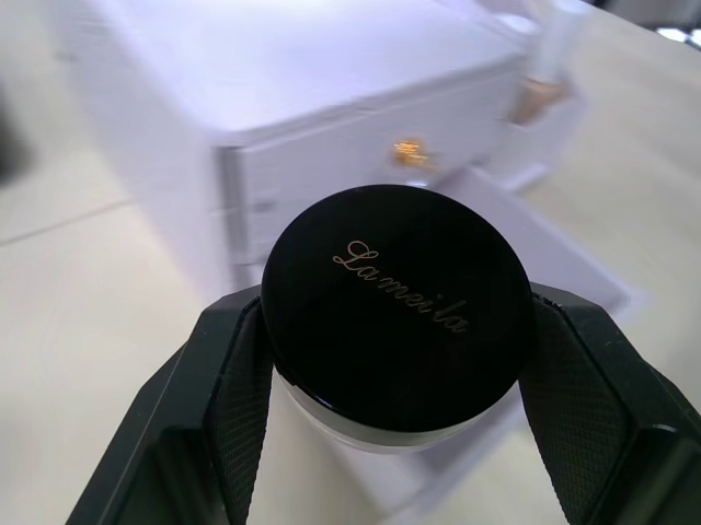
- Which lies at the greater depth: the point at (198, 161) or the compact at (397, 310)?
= point at (198, 161)
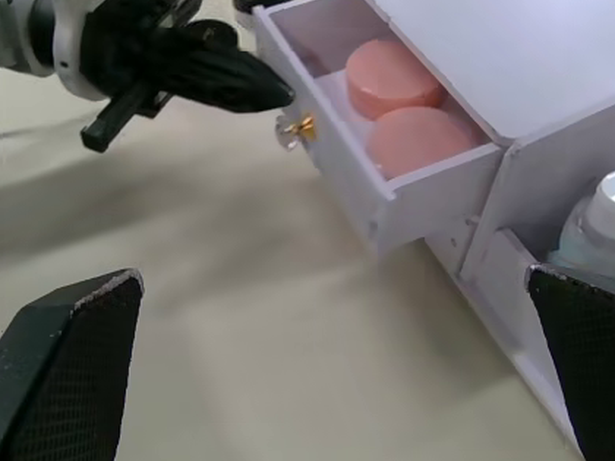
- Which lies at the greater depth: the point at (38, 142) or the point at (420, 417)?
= point at (38, 142)
